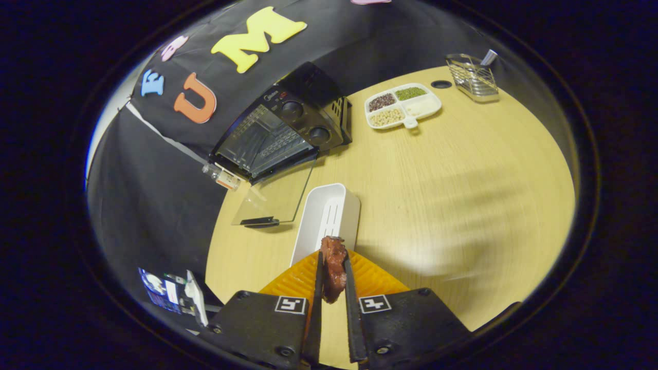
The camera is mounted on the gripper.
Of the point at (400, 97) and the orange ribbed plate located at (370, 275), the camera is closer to the orange ribbed plate located at (370, 275).
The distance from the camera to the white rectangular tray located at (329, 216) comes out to 25.1 cm.
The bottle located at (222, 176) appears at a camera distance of 61.5 cm.
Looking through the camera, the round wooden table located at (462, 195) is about 15.8 cm away.
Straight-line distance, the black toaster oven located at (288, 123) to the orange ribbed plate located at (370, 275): 28.7 cm.
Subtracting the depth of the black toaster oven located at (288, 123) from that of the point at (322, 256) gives -14.0 cm.
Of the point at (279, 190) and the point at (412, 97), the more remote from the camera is the point at (279, 190).
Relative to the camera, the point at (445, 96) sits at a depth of 24.3 cm.
